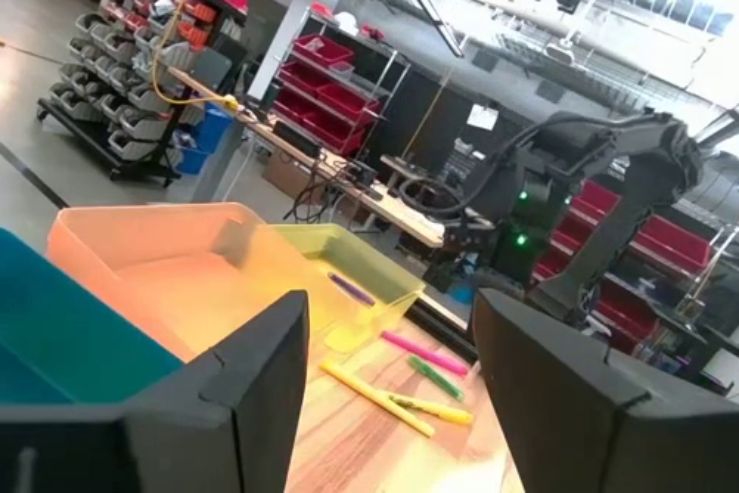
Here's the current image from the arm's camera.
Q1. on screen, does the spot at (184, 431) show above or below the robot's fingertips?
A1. below

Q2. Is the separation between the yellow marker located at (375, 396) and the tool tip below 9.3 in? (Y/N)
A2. N

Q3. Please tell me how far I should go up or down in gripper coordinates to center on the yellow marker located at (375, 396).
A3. down: 10.8 in

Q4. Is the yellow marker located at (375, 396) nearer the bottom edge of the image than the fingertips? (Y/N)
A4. Y

